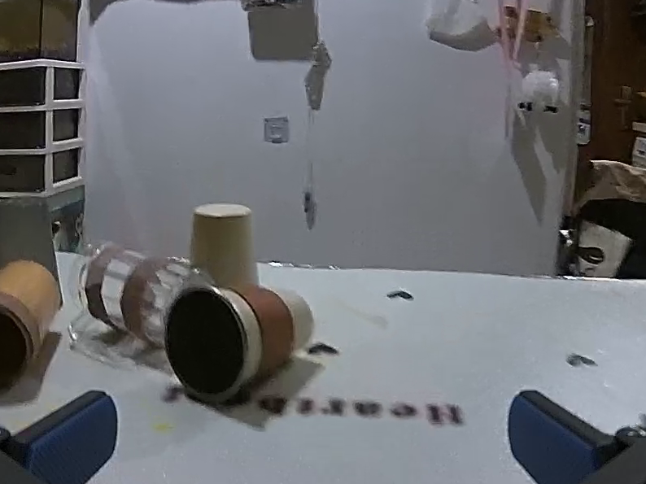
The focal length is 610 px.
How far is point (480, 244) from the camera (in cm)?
132.3
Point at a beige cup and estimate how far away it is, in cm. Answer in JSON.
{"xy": [224, 336], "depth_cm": 42.0}
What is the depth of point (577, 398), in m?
0.43
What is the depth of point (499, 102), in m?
1.25
